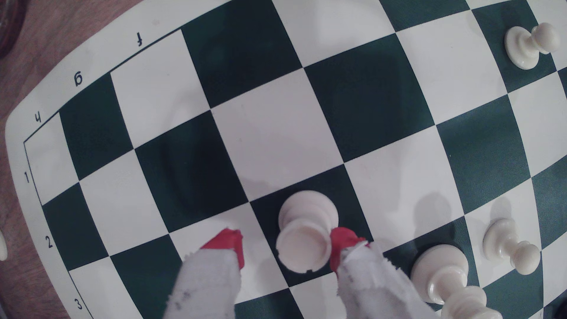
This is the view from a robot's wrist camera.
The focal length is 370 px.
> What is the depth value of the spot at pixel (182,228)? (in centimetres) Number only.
13.7
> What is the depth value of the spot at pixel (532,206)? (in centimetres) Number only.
12.6
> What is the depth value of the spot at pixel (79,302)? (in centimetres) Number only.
14.8
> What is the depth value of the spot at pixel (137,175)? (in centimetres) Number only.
13.7
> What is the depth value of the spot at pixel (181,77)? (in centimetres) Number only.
13.1
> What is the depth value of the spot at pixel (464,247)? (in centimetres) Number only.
13.1
